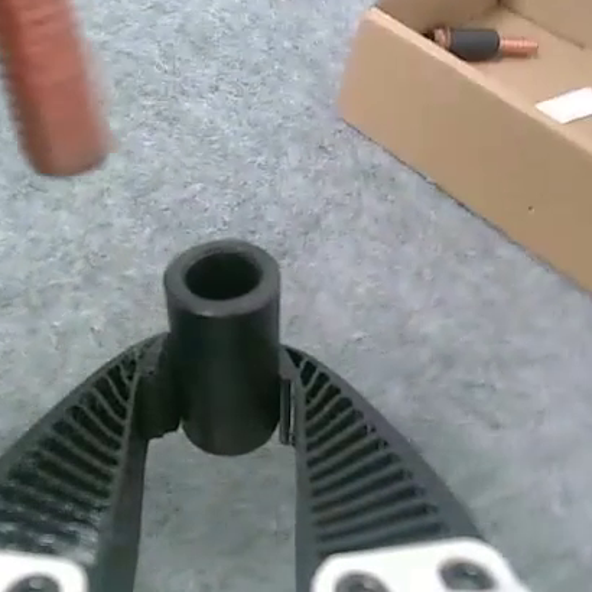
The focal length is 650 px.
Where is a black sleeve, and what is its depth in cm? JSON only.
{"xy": [220, 325], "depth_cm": 10.9}
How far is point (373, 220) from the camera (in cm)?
32.5
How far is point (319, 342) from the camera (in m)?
0.279
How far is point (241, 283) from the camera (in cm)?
12.6
